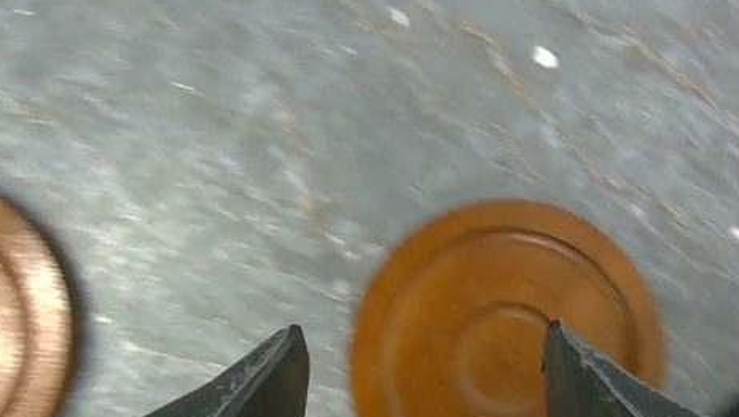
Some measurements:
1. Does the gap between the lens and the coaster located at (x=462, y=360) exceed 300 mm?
nope
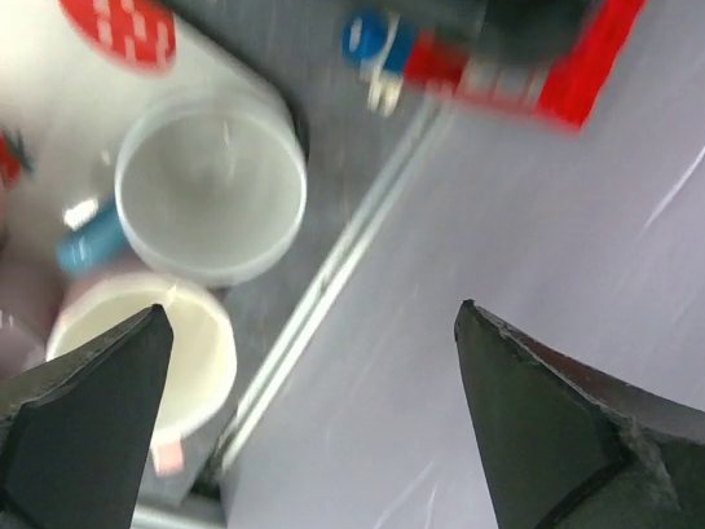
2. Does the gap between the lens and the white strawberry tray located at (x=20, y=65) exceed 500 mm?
nope
